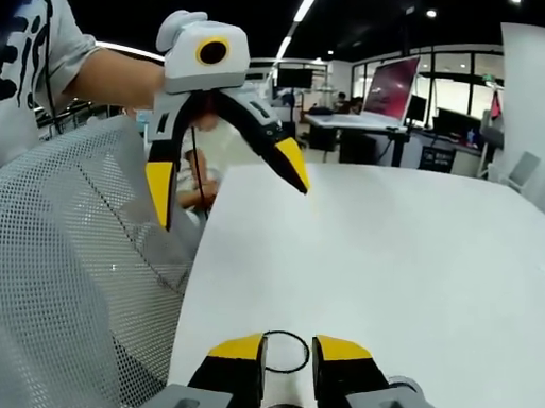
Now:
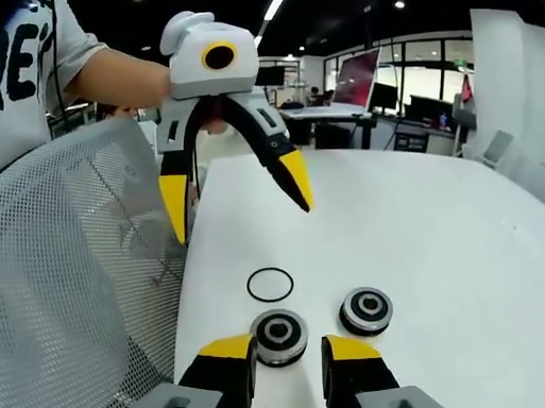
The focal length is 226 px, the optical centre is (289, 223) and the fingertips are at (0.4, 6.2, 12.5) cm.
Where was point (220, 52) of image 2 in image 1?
[213, 47]
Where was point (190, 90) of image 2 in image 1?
[183, 85]
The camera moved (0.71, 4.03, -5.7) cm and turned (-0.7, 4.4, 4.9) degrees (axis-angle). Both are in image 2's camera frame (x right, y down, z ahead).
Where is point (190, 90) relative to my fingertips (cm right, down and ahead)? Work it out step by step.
In image 1: (183, 85)
Lens distortion: significant, but it mostly cancels in the depth
Corrected for the turn = (183, 85) rotated by (0.7, -4.4, -4.9) degrees = (148, 86)
Parallax in x = 148 - 190 = -42 px
Pixels from centre = 148 - 289 = -141 px
Depth = (focal length * move right - pixels from centre * move ahead) / parallax = (226 * 0.71 - (-141) * (-5.7)) / (-42) = (160.46 - 803.7) / (-42) = -643.24 / (-42) = 15.3 cm
Right of the camera ~ -8.3 cm
Down from the camera ~ -11.2 cm
From the fingertips = (right, down, depth) - fingertips = (-8.3, -11.2, 15.3) - (0.4, 6.2, 12.5) = (-8.7, -17.4, 2.8) cm
Between the fingers? no
